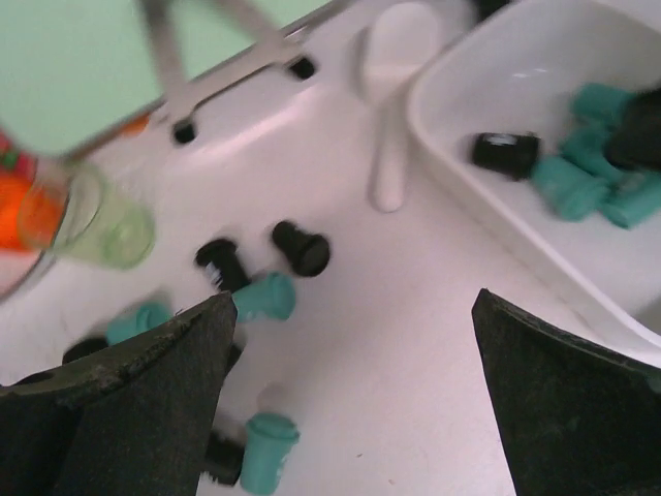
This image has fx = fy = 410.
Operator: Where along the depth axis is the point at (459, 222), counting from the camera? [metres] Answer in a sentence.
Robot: It's 0.302 m away.
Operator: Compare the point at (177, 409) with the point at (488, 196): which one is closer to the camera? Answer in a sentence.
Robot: It's the point at (177, 409).
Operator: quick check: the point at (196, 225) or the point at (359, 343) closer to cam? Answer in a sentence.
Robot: The point at (359, 343) is the nearer one.
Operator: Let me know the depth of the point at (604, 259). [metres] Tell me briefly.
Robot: Roughly 0.270 m from the viewpoint.
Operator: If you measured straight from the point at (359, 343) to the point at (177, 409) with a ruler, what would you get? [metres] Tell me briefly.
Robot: Looks like 0.202 m.
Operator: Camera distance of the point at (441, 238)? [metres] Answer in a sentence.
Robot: It's roughly 0.302 m from the lens.
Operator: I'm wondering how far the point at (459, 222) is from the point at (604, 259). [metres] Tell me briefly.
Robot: Approximately 0.098 m.
